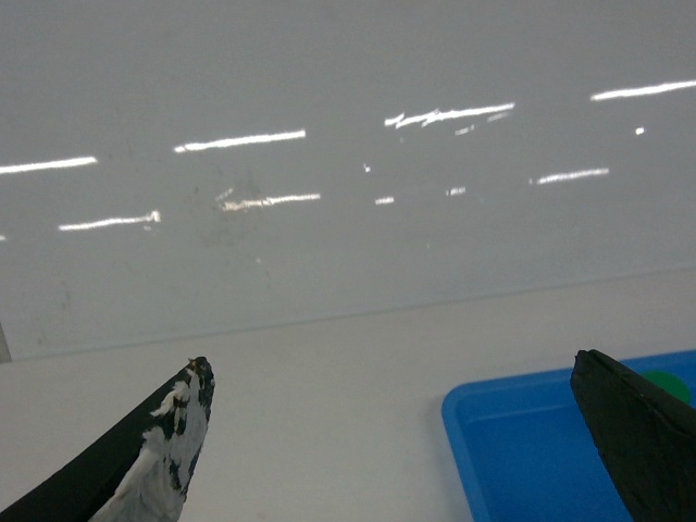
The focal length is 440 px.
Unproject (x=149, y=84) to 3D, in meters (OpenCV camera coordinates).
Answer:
(-0.245, -0.224, 0.516)

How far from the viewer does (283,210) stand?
1.845 ft

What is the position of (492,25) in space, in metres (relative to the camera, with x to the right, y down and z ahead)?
(0.164, -0.299, 0.523)

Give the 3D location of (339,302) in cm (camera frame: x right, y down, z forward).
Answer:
(-2.3, 4.1, 59.4)

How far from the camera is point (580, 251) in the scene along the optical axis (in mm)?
598

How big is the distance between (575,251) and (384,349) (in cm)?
30.2

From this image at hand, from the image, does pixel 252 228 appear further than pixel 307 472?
Yes

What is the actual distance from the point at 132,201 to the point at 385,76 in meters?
0.35

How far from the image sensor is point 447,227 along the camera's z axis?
579 millimetres

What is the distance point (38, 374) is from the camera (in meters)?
0.55

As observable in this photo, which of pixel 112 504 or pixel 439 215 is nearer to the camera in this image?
pixel 112 504

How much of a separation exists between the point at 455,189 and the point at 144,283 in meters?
0.42

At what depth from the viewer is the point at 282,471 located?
41.1 centimetres

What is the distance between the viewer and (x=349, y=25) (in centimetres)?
51.3

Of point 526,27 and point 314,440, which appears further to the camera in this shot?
point 526,27

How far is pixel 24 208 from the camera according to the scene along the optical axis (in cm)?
53.7

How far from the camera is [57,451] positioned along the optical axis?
45.3 centimetres

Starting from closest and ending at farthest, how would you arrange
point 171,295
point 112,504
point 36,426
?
point 112,504
point 36,426
point 171,295

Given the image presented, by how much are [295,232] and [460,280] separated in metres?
0.23

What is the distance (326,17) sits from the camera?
0.51 metres

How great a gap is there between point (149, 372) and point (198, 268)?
142 mm

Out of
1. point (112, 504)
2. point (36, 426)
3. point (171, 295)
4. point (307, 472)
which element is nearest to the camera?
point (112, 504)

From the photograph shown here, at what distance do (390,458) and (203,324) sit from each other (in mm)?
315
